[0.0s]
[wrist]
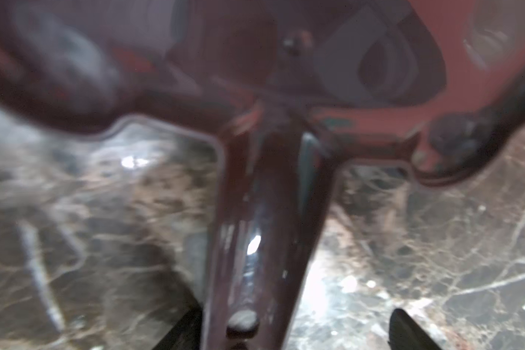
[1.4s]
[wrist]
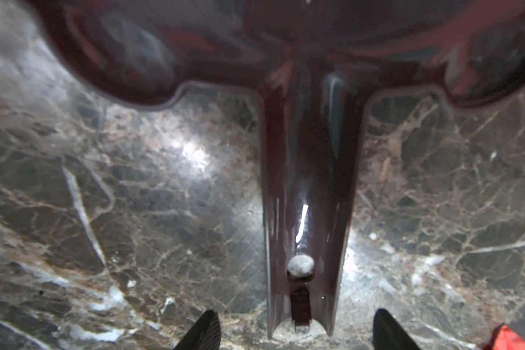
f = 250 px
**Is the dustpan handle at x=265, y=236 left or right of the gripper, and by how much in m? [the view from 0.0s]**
Left by 0.009 m

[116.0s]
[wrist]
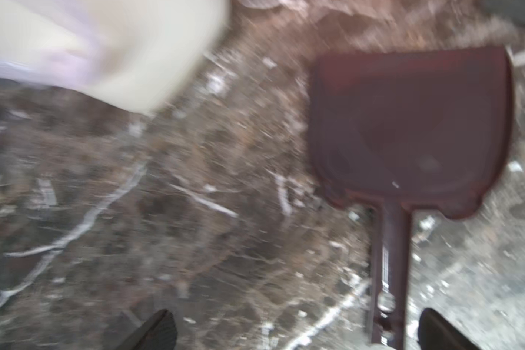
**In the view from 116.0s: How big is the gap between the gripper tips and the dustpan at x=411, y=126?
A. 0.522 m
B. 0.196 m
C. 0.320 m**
B.

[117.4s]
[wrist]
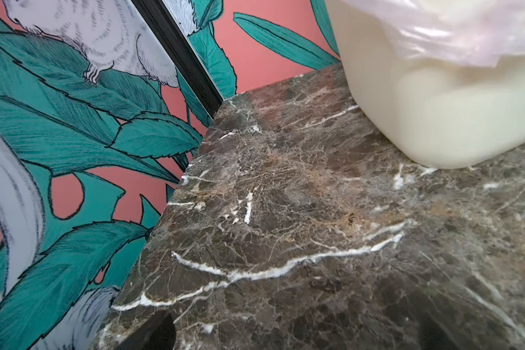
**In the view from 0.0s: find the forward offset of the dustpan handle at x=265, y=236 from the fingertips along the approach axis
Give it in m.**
0.007 m

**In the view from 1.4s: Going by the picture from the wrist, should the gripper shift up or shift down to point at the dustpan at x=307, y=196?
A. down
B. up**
B.

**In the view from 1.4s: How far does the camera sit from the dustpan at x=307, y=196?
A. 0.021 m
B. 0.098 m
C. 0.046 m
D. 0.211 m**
B.

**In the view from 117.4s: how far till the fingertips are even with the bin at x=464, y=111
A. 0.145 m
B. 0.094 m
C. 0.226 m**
B.

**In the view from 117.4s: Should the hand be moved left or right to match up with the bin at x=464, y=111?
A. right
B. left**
A.

